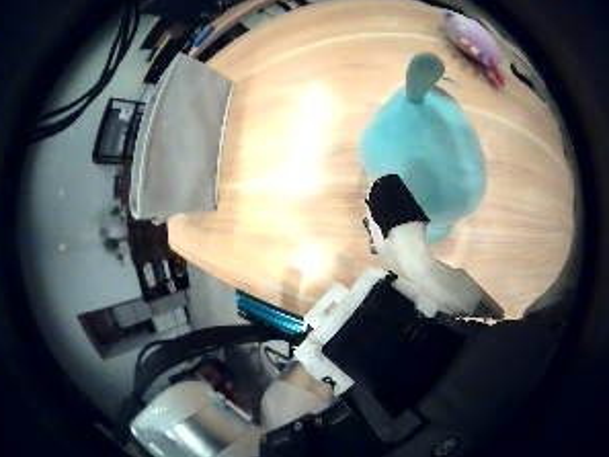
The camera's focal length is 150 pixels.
Is the spot at pixel (242,169) less than 20 in away from where the picture was taken?
[a] No [b] Yes
b
the depth at the spot at pixel (327,99)?
[a] 11 in [b] 7 in [c] 4 in [d] 18 in
b
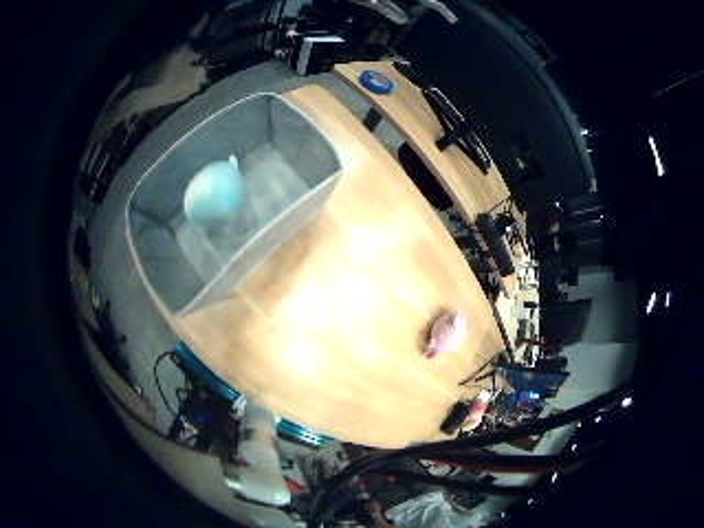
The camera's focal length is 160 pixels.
Is the spot at pixel (423,146) less than 27 in away from where the picture was taken?
[a] Yes [b] No
a
the depth at the spot at pixel (322,335)?
[a] 4 in [b] 7 in [c] 24 in [d] 13 in
d
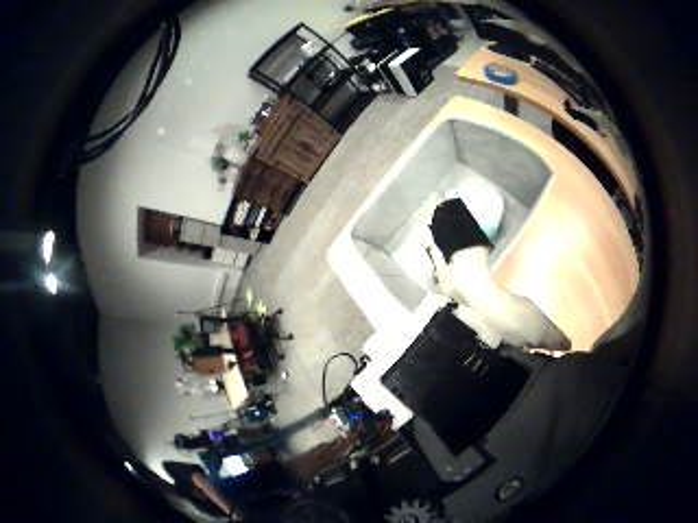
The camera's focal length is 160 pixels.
Is the spot at pixel (330,179) less than 120 in away from where the picture was taken?
[a] Yes [b] No
a
the depth at the spot at pixel (249,264)?
[a] 118 in [b] 242 in
a
